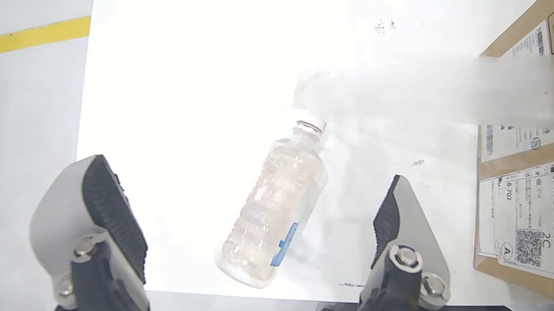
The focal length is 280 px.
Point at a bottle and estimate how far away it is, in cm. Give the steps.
Pixel: (292, 180)
Opposite edges: (240, 281), (321, 119)
Size in the image = sqrt((321 - 240)^2 + (281 - 119)^2) = 181 px
Real size ≈ 17.8 cm
Depth = focal length * real size / size in the image = 280 * 17.8 / 181 = 27.5 cm
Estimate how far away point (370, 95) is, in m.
0.317
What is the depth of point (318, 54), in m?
0.336
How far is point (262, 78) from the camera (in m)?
0.345
